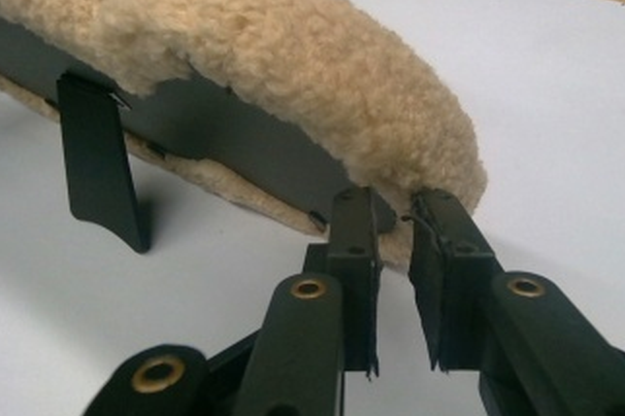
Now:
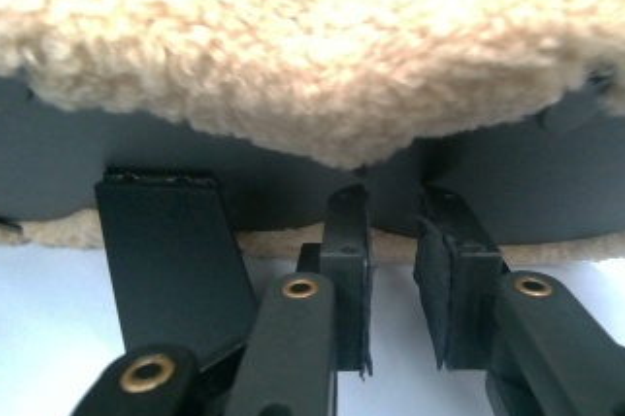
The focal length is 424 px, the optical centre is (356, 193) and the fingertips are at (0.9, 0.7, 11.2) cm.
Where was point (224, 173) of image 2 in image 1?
[120, 93]
